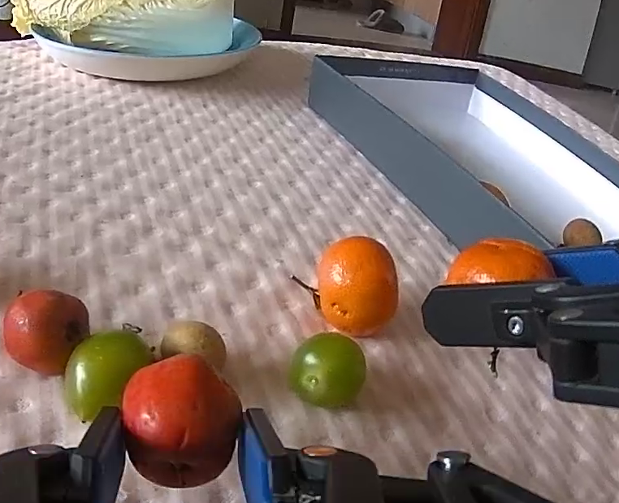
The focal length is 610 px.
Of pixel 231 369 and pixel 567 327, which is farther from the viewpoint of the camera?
pixel 231 369

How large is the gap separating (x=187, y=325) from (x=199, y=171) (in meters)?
0.157

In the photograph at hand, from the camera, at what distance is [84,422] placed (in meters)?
0.184

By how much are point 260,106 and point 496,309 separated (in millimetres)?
332

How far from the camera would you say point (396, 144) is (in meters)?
0.371

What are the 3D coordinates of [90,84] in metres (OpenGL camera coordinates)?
(-0.166, 0.132, -0.438)

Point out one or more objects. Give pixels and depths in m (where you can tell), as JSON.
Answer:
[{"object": "red fruit", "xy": [181, 418], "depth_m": 0.133}, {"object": "brown longan", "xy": [195, 343]}]

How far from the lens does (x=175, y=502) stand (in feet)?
0.548

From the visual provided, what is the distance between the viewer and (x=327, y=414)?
0.696ft

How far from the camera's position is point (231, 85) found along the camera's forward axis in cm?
48.3

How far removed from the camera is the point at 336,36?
2.749m

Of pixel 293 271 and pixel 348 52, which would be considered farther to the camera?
pixel 348 52

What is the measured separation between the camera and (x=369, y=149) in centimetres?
40.1

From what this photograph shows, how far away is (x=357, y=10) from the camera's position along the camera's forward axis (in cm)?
348.0

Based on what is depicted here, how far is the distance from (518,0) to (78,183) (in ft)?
9.454

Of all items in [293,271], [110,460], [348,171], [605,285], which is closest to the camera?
[110,460]

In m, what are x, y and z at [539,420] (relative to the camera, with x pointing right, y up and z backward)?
(0.097, -0.067, -0.231)

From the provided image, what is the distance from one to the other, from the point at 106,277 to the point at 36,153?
0.128 m
